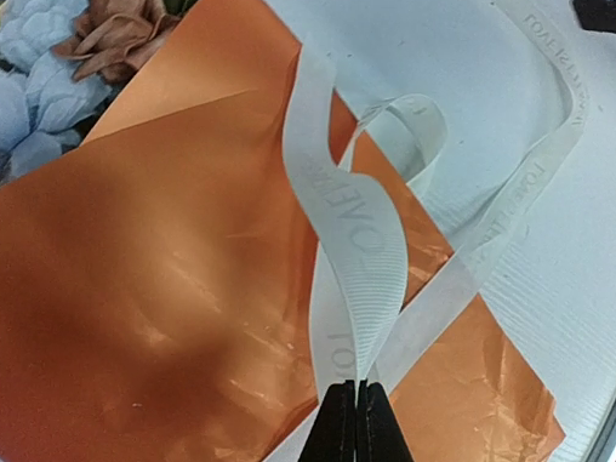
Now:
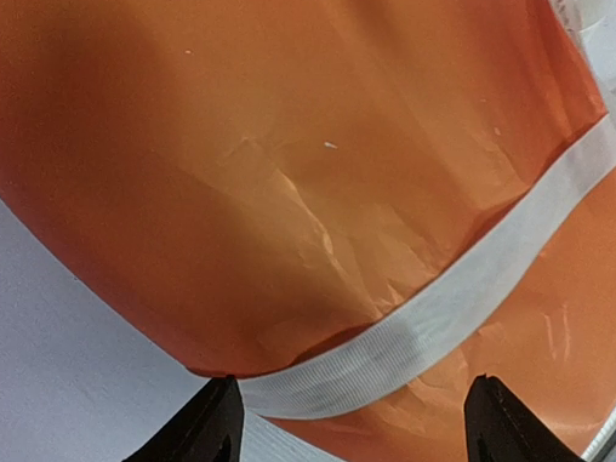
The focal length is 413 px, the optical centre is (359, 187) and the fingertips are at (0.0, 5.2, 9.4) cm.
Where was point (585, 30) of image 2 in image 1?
[426, 169]
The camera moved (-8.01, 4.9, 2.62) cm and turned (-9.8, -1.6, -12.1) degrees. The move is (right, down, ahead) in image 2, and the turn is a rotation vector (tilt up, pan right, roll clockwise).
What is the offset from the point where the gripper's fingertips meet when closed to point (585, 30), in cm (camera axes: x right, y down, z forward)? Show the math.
Same point in image 1: (426, 169)
Lens distortion: too large to triangulate
Estimated depth ≈ 21.3 cm
Right of the camera ≈ 13.7 cm
Down from the camera ≈ -9.5 cm
From the fingertips = (right, down, depth) - fingertips = (13.7, -9.5, 21.3) - (0.0, 5.2, 9.4) = (13.7, -14.7, 11.9) cm
Would closing now pinch that exact spot? no
